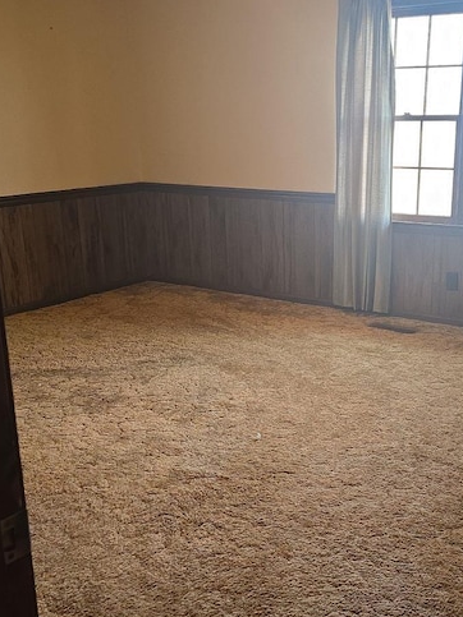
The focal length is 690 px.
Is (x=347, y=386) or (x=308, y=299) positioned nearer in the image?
(x=347, y=386)

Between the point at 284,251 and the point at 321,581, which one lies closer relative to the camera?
the point at 321,581

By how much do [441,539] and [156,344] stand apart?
258cm

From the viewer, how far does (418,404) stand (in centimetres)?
335

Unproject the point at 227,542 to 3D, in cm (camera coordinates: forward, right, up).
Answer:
(230, -1, -77)

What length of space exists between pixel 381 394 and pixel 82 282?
10.3 feet

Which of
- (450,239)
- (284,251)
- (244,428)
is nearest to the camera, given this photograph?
(244,428)

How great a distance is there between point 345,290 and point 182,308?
1.26 meters

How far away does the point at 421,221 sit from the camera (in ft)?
15.7

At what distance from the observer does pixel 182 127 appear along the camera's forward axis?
5.92m

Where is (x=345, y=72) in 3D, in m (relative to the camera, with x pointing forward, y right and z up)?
(4.74, 0.79, 1.63)

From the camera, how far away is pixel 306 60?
5.04 metres

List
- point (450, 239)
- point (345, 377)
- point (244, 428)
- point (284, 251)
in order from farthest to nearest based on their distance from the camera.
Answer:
point (284, 251) > point (450, 239) > point (345, 377) > point (244, 428)

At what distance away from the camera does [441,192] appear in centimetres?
471

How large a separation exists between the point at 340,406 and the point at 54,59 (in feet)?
12.0

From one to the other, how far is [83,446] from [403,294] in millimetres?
2713

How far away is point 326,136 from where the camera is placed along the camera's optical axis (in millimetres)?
5063

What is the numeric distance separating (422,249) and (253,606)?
329cm

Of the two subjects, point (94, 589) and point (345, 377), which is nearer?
point (94, 589)

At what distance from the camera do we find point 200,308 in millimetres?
5340

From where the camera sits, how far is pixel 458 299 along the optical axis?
183 inches

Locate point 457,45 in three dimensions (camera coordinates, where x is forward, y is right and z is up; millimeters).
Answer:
(4458, 1482, 1729)

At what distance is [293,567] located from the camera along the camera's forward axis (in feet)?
7.04
